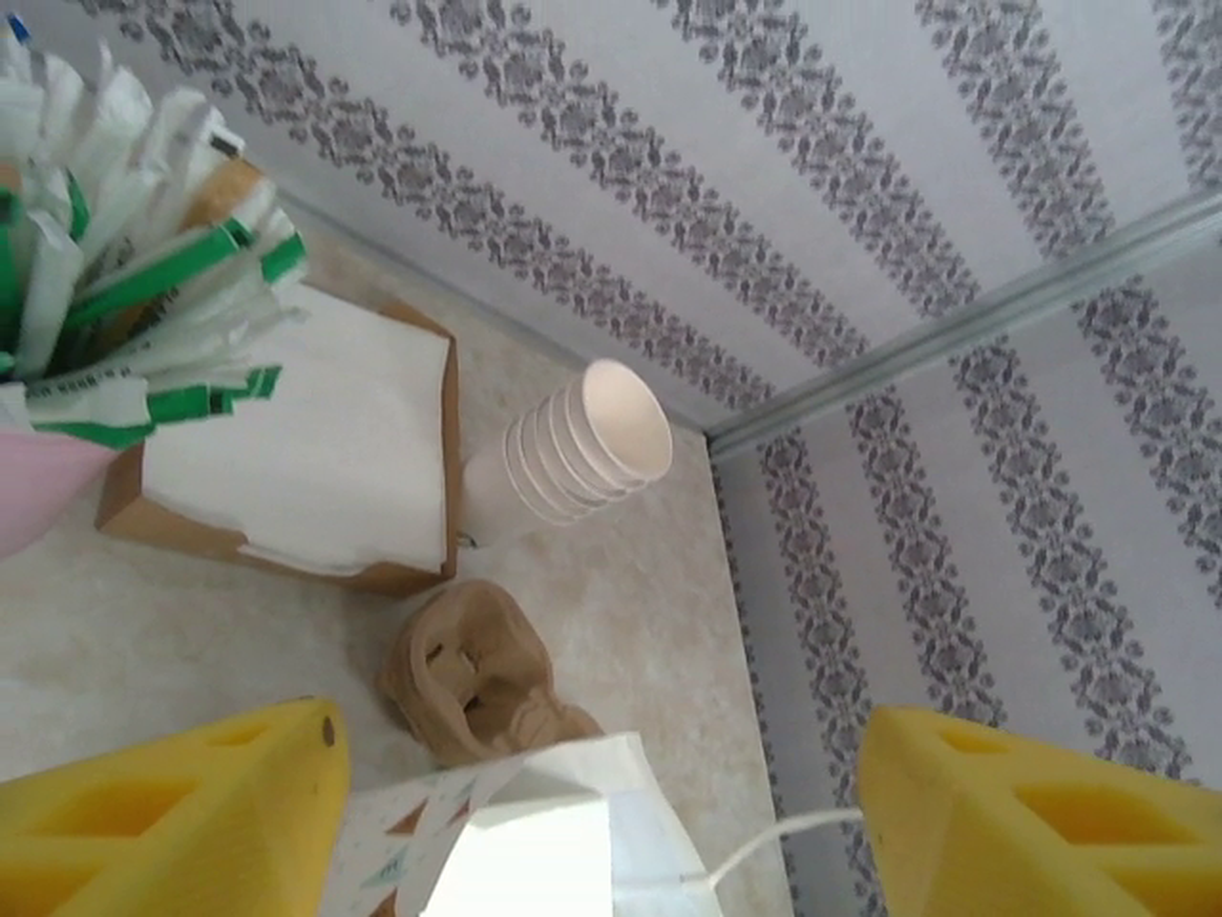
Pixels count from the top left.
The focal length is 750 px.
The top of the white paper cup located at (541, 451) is 15.4 cm above the table.
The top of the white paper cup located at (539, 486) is 13.5 cm above the table.
